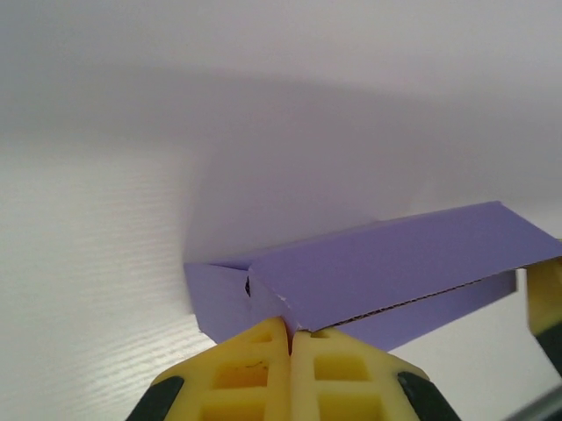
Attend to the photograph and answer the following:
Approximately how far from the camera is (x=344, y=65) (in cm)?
24.7

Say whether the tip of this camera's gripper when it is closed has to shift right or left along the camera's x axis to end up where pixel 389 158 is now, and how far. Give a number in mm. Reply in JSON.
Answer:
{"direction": "right", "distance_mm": 86}

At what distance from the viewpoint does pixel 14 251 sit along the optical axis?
0.556 ft

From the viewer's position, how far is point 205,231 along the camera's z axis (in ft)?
0.694

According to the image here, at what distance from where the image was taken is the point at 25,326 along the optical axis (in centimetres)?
17.4

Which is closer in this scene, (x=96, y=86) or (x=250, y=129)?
(x=96, y=86)

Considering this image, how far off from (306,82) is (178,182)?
11.0cm

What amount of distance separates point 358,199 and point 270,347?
0.202 metres

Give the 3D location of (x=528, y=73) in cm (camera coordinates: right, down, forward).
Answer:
(25.3, -13.9, 34.5)

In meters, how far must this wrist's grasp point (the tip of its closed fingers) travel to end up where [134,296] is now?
0.134

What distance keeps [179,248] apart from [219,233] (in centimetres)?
2.6

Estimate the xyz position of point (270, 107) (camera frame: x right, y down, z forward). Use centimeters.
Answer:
(-0.6, -6.7, 22.4)

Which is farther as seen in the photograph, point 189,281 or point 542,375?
point 542,375

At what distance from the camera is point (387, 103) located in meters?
0.268

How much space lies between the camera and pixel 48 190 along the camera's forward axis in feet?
0.571

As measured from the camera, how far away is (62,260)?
0.179m

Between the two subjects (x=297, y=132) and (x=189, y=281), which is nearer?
(x=189, y=281)

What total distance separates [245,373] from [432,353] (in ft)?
0.980

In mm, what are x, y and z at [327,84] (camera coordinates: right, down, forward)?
(35, -89, 243)

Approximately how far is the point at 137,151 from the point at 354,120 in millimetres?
153

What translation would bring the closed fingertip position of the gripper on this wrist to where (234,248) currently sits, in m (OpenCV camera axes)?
(-0.030, -0.010, 0.128)

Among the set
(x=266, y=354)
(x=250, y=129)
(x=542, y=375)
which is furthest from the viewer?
(x=542, y=375)

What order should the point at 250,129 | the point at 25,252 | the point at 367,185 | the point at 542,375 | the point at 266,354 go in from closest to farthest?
the point at 266,354 < the point at 25,252 < the point at 250,129 < the point at 367,185 < the point at 542,375

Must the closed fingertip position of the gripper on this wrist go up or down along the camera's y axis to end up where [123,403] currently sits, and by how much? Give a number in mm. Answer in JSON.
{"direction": "down", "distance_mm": 78}

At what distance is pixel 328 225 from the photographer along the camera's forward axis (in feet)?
0.826

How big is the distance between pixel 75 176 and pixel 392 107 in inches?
8.85

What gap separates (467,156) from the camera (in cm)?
31.4
